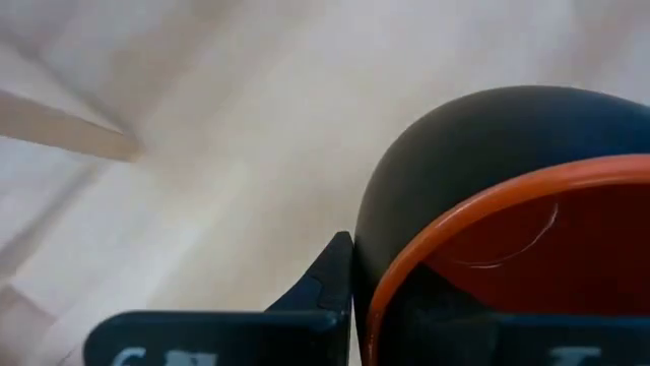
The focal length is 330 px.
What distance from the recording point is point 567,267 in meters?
0.130

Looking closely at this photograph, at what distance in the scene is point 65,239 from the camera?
256mm

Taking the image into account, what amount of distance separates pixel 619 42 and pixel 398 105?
0.208 m

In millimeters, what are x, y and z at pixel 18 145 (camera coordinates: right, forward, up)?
(-243, 256, 32)

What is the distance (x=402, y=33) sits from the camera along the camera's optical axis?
0.916ft

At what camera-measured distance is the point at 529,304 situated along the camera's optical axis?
0.134m

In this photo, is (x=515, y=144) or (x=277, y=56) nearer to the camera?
(x=515, y=144)

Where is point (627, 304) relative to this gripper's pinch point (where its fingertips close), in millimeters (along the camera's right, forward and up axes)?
(99, 9, -24)

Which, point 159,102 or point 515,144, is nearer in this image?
point 515,144

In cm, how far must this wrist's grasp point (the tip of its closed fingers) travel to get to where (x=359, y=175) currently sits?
16.6

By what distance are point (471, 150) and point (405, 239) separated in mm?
25

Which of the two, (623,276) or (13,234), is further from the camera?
(13,234)

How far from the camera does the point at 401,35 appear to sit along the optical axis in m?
0.279

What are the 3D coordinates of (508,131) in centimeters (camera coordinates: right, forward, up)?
(4.1, 7.4, 1.3)

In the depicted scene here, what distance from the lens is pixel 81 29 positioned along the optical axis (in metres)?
0.263

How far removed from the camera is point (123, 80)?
0.264 metres

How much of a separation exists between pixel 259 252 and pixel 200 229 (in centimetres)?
5.1

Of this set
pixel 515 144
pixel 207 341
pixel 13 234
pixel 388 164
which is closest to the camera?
pixel 207 341

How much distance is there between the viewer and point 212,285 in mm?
262

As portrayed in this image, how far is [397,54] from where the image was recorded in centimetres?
27.8

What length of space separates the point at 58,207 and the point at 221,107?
0.494ft

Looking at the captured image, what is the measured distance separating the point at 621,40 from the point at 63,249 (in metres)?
0.503

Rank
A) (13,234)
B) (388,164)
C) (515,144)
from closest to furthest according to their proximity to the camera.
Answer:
1. (515,144)
2. (388,164)
3. (13,234)

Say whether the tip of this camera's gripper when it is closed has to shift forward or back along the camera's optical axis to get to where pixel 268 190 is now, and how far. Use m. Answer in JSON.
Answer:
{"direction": "forward", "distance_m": 0.158}

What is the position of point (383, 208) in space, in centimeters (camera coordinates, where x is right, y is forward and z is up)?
(1.5, 8.8, -0.6)

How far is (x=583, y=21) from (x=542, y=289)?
0.280 metres

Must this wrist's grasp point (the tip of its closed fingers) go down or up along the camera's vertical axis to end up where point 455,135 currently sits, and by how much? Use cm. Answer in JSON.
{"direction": "up", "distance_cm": 3.2}
